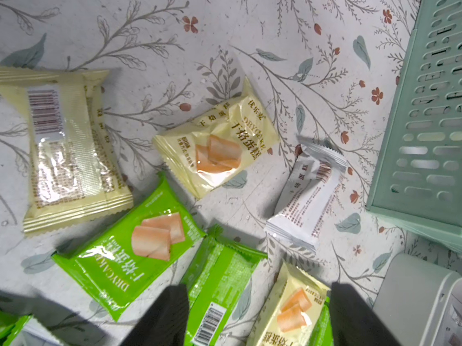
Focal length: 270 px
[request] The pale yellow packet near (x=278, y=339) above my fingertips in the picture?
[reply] no
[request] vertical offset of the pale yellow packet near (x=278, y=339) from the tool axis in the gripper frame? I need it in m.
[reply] 0.133 m down
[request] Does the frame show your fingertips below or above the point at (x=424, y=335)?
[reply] above
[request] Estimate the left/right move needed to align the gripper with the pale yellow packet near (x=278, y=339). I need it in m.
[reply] 0.018 m to the right
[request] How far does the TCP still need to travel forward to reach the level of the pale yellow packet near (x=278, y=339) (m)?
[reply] 0.062 m
